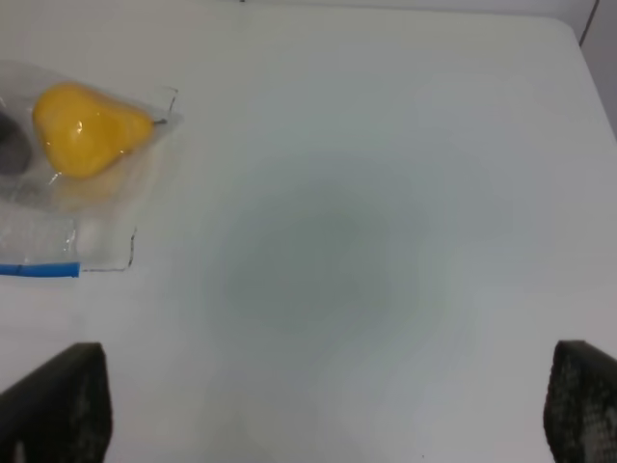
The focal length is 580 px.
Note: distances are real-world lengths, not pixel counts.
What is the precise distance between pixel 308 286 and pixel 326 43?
0.993 feet

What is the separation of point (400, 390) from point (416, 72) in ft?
1.099

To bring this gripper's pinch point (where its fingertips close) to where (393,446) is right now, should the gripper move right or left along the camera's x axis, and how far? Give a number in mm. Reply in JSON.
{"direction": "right", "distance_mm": 49}

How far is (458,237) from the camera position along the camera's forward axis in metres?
0.456

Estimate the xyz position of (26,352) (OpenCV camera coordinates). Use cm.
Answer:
(-19.3, 8.1, 40.5)

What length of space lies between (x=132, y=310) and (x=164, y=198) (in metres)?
0.106

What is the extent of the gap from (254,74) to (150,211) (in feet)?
0.630

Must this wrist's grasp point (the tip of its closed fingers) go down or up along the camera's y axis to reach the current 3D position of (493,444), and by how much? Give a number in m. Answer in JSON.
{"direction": "down", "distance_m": 0.096}

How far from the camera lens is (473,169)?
50.1 cm

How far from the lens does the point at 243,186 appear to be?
491mm

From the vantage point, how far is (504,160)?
0.506m

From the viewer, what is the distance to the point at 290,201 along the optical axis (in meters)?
0.481

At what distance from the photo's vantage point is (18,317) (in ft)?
1.385

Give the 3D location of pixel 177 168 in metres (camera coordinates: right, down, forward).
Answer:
(-0.112, -0.058, 0.506)

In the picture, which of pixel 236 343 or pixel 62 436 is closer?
pixel 62 436

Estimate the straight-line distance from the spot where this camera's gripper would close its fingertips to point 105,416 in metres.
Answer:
0.046

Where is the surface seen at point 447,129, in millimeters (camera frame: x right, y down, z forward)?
(129, -96, 531)

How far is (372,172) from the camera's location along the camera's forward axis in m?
0.499

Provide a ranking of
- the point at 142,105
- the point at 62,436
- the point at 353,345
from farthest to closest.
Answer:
1. the point at 142,105
2. the point at 353,345
3. the point at 62,436

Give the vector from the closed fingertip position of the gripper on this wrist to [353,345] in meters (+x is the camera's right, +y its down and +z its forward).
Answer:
(0.028, 0.045, 0.281)

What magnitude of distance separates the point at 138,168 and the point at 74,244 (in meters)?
0.088

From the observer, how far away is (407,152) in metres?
0.514

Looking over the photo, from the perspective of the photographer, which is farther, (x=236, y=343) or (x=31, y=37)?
(x=31, y=37)

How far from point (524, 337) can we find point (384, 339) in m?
0.096

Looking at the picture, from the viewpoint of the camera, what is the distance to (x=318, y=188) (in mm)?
489

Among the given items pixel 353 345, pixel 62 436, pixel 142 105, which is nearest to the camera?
pixel 62 436

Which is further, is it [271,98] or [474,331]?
[271,98]
